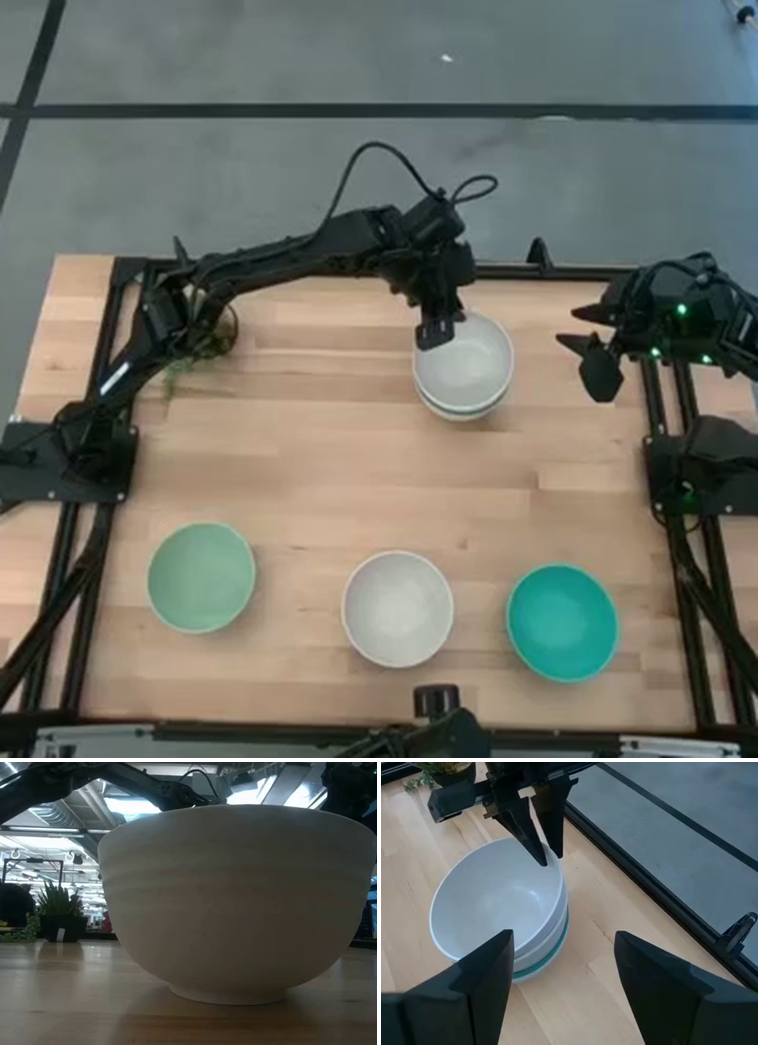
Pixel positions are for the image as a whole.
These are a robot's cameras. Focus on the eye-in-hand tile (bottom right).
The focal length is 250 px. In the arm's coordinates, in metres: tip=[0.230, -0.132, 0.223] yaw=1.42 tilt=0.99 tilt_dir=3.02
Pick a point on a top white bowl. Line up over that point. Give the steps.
Top white bowl: pixel (495, 903)
Where the gripper would land: (557, 1034)
Gap right in the picture ≈ -0.075 m
Gap up in the picture ≈ 0.145 m
Picture right, in the arm's axes = (cos(yaw), sin(yaw)) = (cos(1.42), sin(1.42)) = (0.150, 0.989)
Picture up, in the arm's axes = (-sin(yaw), cos(yaw)) = (-0.989, 0.150)
Move = gap right · picture right + gap up · picture up = -0.075 · (0.150, 0.989) + 0.145 · (-0.989, 0.150) = (-0.155, -0.052) m
Target = tip + move = (0.230, -0.132) + (-0.155, -0.052) = (0.075, -0.184) m
Length of the move = √((-0.155)² + (-0.052)²) = 0.163 m
Lined up before the move (within 0.02 m)? 0.163 ≥ 0.02, so no
